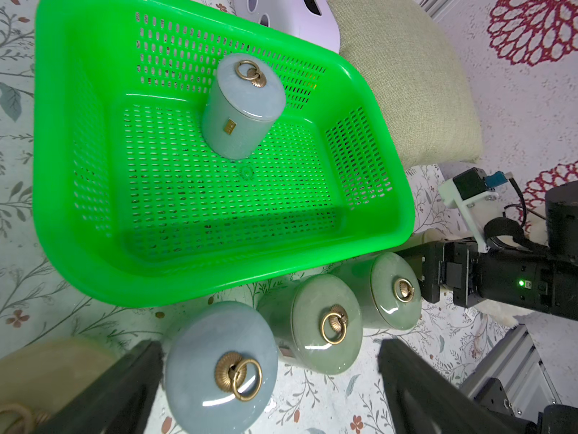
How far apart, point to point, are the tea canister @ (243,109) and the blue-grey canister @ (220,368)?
8.3 in.
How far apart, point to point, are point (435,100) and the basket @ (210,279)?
16.2 in.
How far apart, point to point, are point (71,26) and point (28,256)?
7.0 in.
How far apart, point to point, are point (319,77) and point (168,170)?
9.6 in.
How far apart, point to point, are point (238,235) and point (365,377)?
9.5 in.
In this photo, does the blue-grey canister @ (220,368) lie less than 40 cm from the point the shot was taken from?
Yes.
